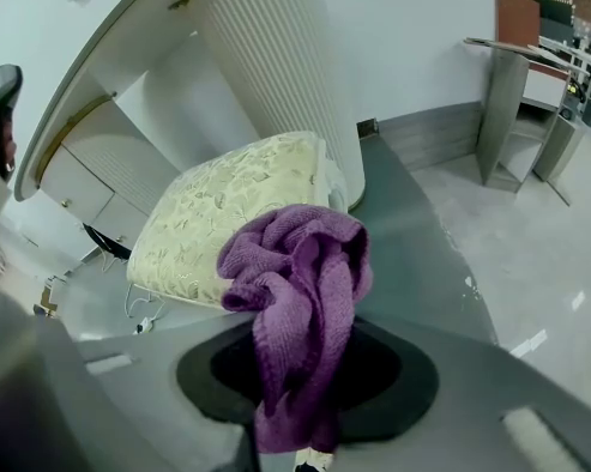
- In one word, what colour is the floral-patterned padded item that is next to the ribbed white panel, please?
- Cream
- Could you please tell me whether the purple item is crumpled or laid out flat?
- Crumpled
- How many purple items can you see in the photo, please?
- Just one
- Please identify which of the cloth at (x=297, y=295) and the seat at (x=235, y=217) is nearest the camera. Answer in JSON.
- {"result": "cloth"}
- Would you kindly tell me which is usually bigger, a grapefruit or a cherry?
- A grapefruit is usually bigger than a cherry.
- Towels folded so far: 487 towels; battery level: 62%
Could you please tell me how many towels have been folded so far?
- 487 towels
